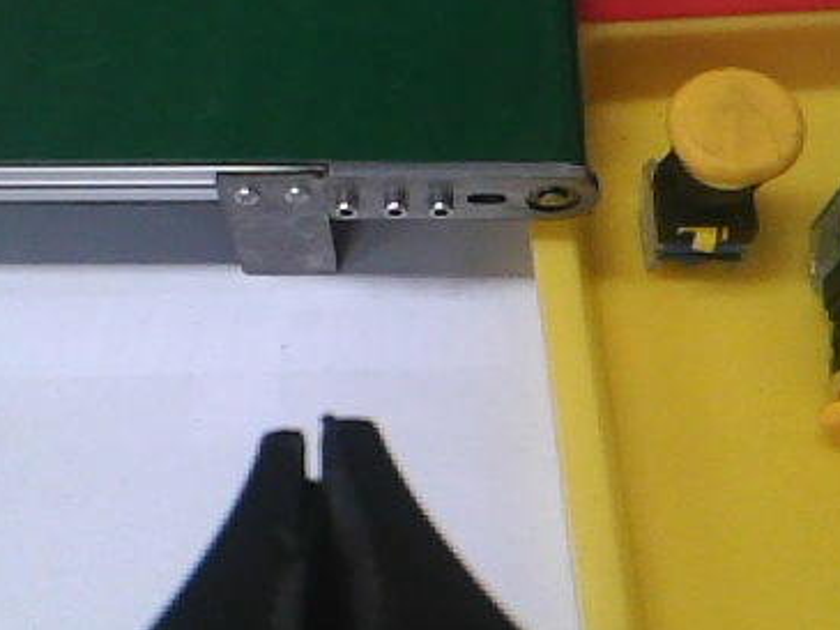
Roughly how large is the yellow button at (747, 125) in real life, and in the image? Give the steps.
Actual size ≈ 3.6 cm
Edges: (671, 138), (800, 117)
Apparent size = √((800 - 671)² + (138 - 117)²) = 131 px
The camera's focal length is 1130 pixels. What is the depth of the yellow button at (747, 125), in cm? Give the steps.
Depth = focal length × actual size / apparent size = 1130 × 3.6 / 131 = 31.1 cm
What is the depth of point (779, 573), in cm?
34.0
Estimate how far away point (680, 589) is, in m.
0.34
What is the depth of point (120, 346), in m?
0.39
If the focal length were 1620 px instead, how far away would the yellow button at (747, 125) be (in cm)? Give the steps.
Depth = focal length × actual size / apparent size = 1620 × 3.6 / 131 = 44.5 cm
